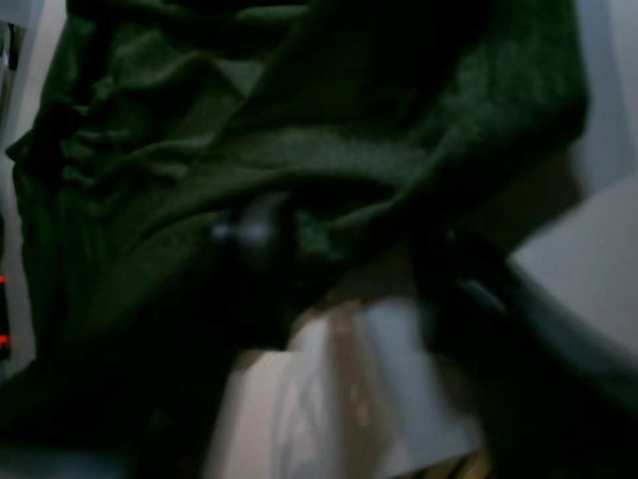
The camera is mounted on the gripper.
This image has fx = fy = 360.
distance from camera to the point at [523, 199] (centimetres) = 9.5
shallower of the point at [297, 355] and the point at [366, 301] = point at [366, 301]
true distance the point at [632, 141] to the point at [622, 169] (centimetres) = 0.7
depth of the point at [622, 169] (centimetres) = 8.7
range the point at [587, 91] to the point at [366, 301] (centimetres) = 9.3
